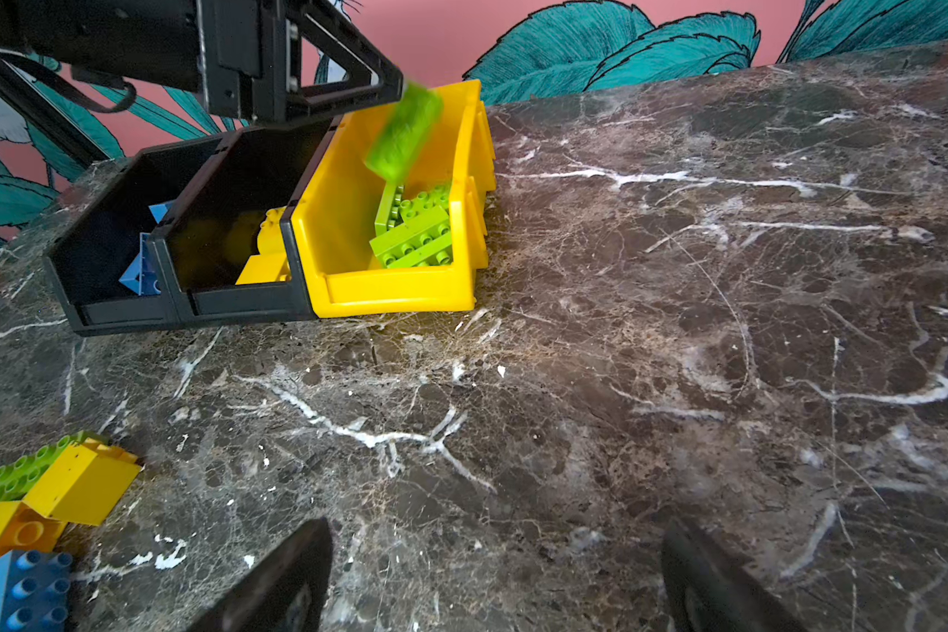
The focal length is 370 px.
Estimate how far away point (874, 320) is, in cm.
21.4
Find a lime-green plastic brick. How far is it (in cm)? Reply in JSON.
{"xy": [418, 112], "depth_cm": 28.1}
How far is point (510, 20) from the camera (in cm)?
40.5
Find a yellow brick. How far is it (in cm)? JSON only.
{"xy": [89, 476], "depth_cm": 24.4}
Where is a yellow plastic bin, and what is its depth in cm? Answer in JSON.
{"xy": [351, 284], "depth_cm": 26.2}
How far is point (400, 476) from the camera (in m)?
0.226
